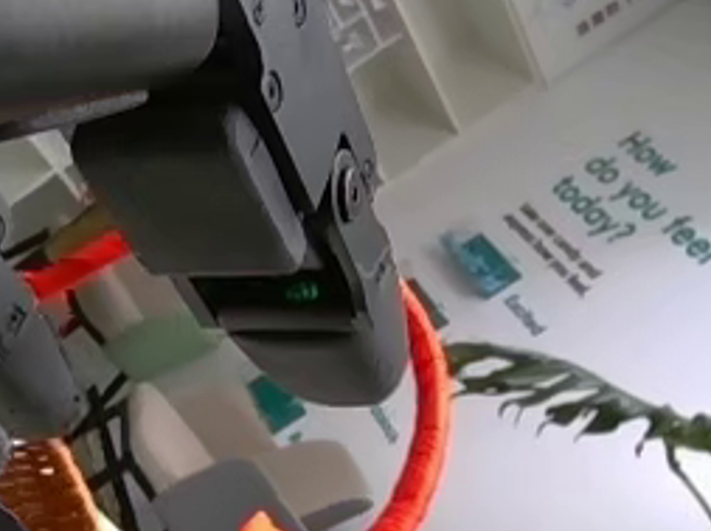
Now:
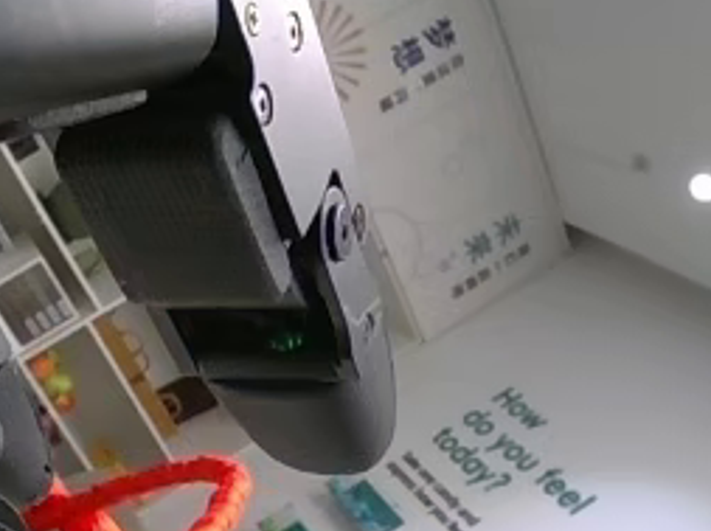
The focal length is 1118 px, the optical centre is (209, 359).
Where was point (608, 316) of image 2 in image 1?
out of view
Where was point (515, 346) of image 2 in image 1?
[645, 87]
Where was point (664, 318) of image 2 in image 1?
out of view
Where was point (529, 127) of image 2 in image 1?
out of view
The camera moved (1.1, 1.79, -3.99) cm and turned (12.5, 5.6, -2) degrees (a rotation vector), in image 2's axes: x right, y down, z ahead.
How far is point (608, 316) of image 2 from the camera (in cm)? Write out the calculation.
In image 1: out of view, so can't triangulate
Depth by eye: about 395.3 cm
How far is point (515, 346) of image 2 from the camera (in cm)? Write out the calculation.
In image 1: (645, 87)
Lens distortion: small
With the camera's turn undone = (645, 87) rotated by (-12.5, -5.6, 2) degrees = (518, 353)
Shift in y = 353 - 346 = 7 px, too small to triangulate
Depth by eye: about 406.9 cm
